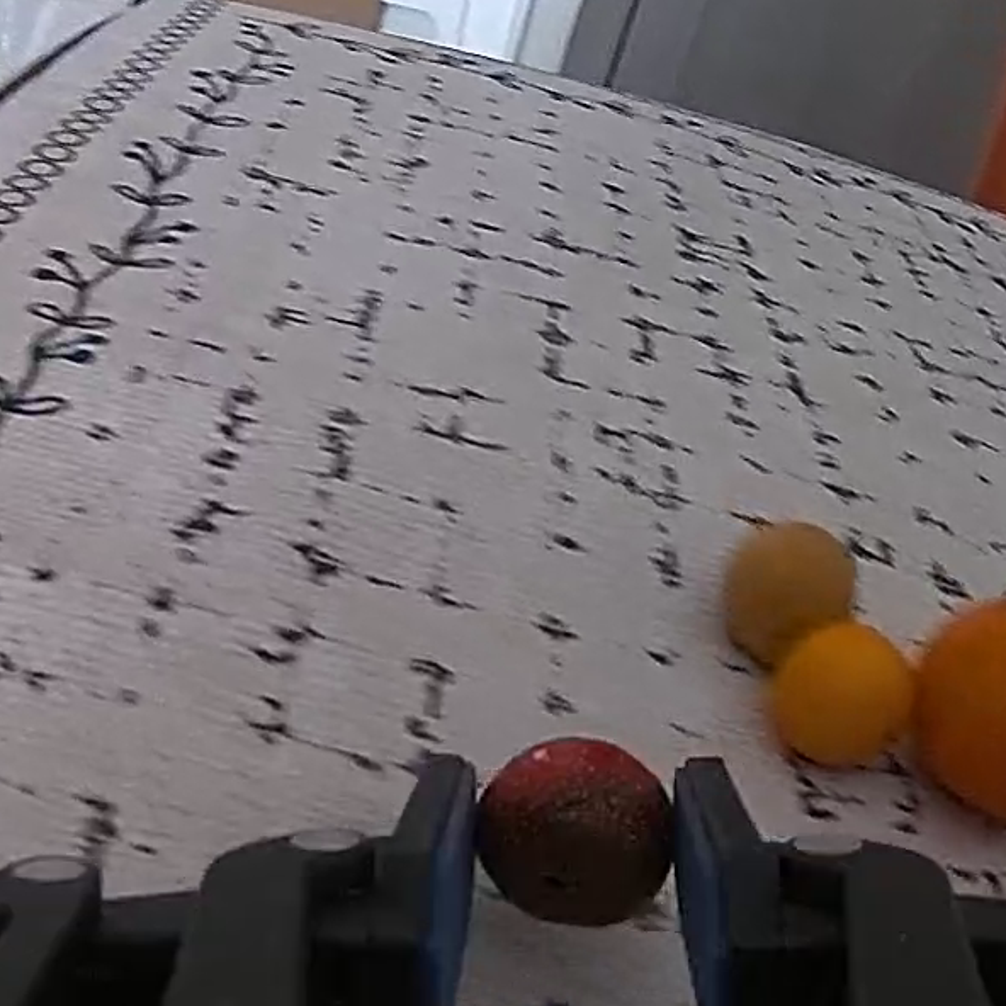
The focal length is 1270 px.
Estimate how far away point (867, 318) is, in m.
0.384
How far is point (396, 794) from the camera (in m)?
0.182
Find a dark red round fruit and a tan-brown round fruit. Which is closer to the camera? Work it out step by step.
Dark red round fruit: at (570, 814), depth ≈ 13.6 cm
Tan-brown round fruit: at (785, 576), depth ≈ 23.0 cm
Compare the depths: 13.6 < 23.0
Closer to the camera: dark red round fruit
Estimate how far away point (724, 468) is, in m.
0.280
